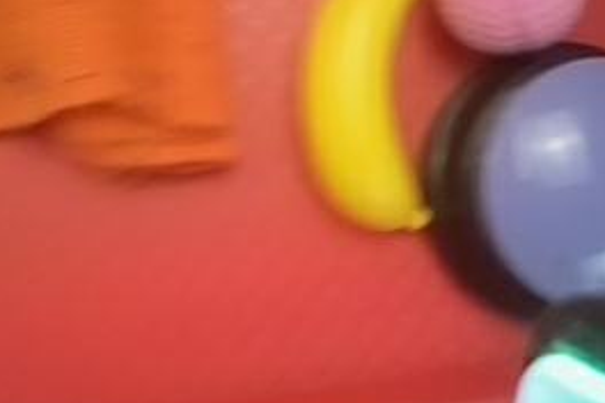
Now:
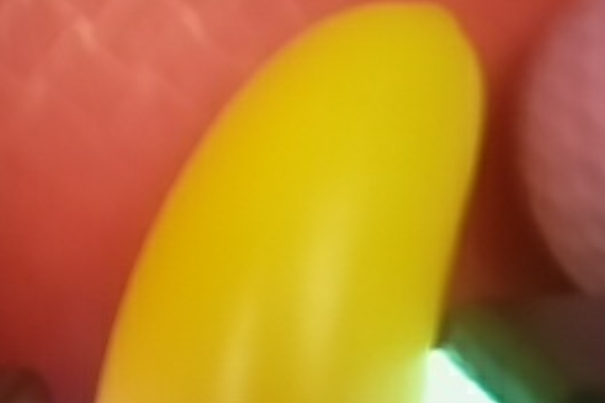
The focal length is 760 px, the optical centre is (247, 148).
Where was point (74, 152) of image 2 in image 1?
[269, 11]
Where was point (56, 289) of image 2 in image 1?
[263, 56]
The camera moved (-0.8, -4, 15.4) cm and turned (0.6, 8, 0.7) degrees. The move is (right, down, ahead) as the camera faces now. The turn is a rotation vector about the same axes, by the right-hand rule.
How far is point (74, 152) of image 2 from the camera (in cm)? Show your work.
Same point in image 1: (269, 11)
Lens distortion: small
With the camera's turn undone = (269, 11) rotated by (-0.6, -8, -0.7) degrees = (161, 19)
Disparity in y = 19 - 152 = -133 px
Pixels from centre = 19 - 148 = -129 px
Depth = (focal length × move down - pixels from centre × move ahead) / disparity = (760 × (-4) - (-129) × 15.4) / (-133) = (-3040 - (-1986.6)) / (-133) = -1053.4 / (-133) = 7.9 cm
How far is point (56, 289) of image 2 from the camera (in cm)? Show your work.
Same point in image 1: (263, 56)
Lens distortion: small
With the camera's turn undone = (263, 56) rotated by (-0.6, -8, -0.7) degrees = (155, 64)
Disparity in y = 64 - 289 = -225 px
Pixels from centre = 64 - 148 = -84 px
Depth = (focal length × move down - pixels from centre × move ahead) / disparity = (760 × (-4) - (-84) × 15.4) / (-225) = (-3040 - (-1293.6)) / (-225) = -1746.4 / (-225) = 7.8 cm
